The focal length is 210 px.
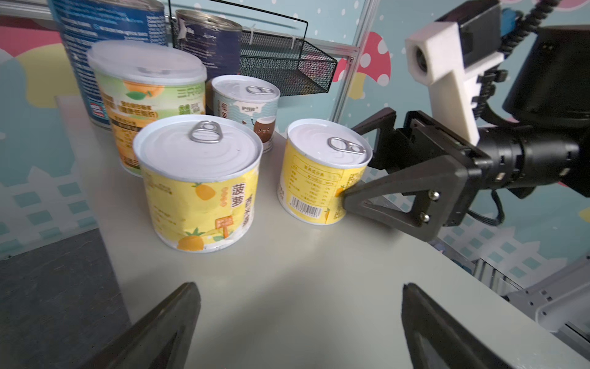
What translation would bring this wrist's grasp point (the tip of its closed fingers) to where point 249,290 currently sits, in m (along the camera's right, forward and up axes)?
(-0.031, 0.036, -0.016)

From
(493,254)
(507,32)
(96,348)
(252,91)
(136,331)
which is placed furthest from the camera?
(493,254)

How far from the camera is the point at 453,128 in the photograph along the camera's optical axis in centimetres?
16.6

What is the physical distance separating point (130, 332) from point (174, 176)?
0.06 meters

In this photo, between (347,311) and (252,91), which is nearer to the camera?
(347,311)

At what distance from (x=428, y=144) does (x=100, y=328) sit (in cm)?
57.0

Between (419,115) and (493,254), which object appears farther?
(493,254)

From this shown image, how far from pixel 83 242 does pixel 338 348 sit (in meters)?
0.62

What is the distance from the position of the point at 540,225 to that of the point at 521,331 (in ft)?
2.25

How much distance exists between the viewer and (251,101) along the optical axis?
0.673 ft

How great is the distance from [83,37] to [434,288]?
0.34 m

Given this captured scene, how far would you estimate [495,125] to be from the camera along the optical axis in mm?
178

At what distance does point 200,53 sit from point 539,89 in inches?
12.29

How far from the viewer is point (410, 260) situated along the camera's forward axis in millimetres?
179

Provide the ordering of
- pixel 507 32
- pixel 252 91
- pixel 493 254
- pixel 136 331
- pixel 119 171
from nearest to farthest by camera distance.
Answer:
pixel 136 331, pixel 507 32, pixel 119 171, pixel 252 91, pixel 493 254

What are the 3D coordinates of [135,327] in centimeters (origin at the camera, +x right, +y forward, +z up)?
(-5.3, 6.6, -4.5)

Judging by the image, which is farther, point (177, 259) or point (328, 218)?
point (328, 218)

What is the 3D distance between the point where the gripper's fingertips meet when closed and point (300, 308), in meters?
0.04

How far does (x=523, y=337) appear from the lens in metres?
0.15

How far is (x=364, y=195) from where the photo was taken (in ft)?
0.53

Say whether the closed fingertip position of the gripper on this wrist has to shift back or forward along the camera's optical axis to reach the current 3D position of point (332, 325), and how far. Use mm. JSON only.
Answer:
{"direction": "forward", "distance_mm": 31}

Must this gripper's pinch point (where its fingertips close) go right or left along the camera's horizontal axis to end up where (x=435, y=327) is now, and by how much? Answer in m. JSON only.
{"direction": "right", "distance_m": 0.048}

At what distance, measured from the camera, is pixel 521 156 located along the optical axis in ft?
0.54

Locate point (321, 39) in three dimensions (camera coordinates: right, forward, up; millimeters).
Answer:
(77, 710, 446)

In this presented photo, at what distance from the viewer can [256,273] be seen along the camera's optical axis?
0.457 ft

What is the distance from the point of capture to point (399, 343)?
127 mm

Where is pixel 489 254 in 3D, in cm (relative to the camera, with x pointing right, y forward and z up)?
(64.1, 69.2, -24.2)
